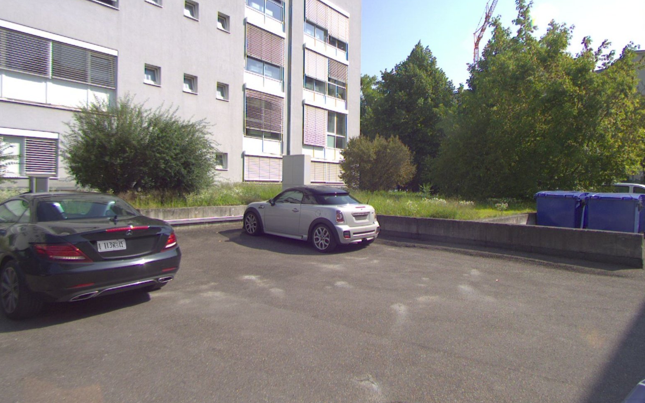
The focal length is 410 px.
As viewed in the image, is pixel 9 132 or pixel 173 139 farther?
pixel 9 132

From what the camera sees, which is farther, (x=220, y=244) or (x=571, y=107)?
(x=571, y=107)

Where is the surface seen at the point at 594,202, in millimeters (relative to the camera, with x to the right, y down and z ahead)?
(7571, 21, 11429)

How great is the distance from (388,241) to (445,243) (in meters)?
1.42

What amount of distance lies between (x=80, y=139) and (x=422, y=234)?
899 cm

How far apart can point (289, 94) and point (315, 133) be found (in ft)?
9.41

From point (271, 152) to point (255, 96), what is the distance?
4.22 m

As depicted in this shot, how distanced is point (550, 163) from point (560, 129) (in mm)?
2025

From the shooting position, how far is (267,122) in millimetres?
20713

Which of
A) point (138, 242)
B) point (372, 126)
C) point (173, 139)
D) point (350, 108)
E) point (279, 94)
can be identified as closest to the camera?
point (138, 242)

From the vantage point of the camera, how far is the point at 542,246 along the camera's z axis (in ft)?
26.9

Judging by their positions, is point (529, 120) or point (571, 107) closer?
point (571, 107)

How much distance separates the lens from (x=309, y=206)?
920 cm

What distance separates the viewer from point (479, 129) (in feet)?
56.9

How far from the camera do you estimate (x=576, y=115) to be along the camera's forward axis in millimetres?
16142

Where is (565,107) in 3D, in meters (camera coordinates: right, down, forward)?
(8.88, -3.32, 14.85)

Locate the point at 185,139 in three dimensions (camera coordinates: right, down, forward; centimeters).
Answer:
(-384, -169, 1142)

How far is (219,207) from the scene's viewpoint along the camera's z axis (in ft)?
38.5

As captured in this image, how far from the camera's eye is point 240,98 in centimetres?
1919

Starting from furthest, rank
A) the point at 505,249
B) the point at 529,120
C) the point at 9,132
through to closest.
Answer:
the point at 529,120 → the point at 9,132 → the point at 505,249

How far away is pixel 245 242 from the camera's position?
953 cm

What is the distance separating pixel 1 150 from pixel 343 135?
59.5 ft

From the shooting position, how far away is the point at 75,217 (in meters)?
4.70
